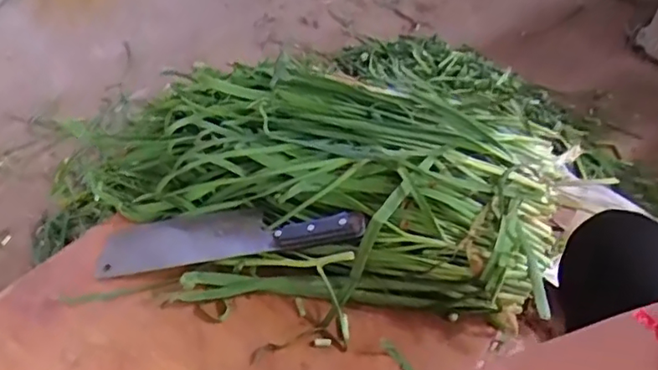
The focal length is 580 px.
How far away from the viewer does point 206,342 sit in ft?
1.771

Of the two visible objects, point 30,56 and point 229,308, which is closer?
point 229,308

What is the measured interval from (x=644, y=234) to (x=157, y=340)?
0.498 metres

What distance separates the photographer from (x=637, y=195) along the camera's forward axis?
1.264 meters

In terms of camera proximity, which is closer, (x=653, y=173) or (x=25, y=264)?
(x=25, y=264)

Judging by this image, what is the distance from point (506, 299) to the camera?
1.785ft

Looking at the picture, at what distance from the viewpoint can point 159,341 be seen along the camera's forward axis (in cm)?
53.3

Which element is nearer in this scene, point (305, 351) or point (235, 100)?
point (305, 351)

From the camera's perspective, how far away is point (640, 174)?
130.5cm

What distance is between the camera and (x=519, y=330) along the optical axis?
0.566m

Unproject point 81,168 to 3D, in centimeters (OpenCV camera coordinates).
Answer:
(-57.7, -3.8, 135.7)

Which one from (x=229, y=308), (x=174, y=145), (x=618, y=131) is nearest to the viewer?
(x=229, y=308)

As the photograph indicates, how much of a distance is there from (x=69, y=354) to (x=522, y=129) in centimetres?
53.5

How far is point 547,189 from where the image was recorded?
2.044 ft

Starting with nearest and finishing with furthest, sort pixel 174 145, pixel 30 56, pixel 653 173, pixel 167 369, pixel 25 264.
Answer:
pixel 167 369 → pixel 174 145 → pixel 25 264 → pixel 653 173 → pixel 30 56

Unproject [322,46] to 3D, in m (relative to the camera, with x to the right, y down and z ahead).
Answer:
(-0.023, -0.515, 2.163)

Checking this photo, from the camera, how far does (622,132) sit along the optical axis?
154.0 centimetres

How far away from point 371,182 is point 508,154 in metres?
0.175

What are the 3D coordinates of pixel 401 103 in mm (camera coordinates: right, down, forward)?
(89, -101, 716)

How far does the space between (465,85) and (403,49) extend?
11.76 inches

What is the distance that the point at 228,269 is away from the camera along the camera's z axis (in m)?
0.590

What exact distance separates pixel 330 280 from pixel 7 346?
30.0 centimetres

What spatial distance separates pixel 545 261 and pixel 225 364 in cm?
31.0
